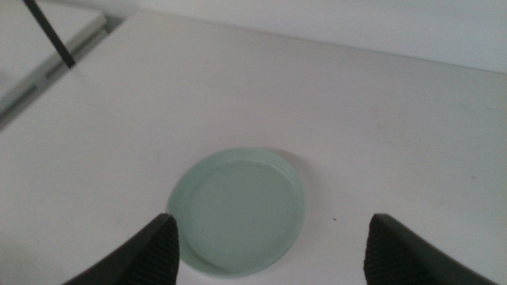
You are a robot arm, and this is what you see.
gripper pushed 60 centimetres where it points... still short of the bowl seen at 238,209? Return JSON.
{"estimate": false}
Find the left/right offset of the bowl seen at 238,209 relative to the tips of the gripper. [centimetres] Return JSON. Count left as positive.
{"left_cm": 2.5}
